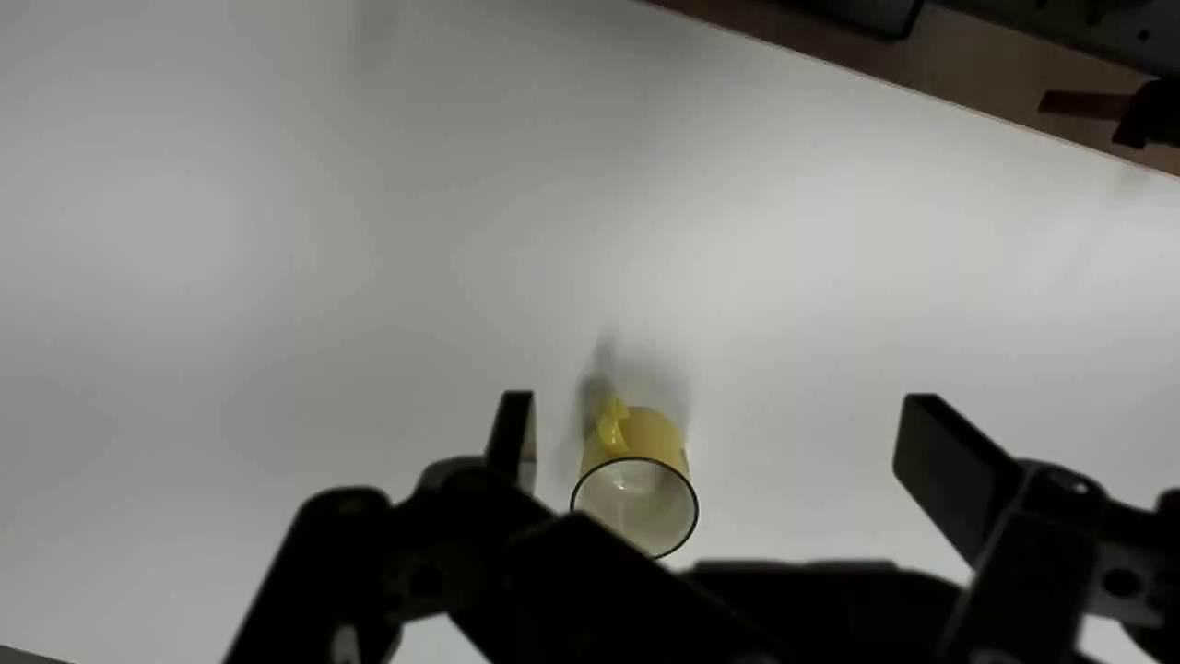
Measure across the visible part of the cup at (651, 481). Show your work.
Physical span ~ 9.7 cm
Opposite edges: (585, 448), (698, 506)
Span in pixels = sqrt((698 - 585)**2 + (506 - 448)**2) = 127 px
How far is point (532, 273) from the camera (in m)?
0.53
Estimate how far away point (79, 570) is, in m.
0.69
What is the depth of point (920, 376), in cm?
54.6
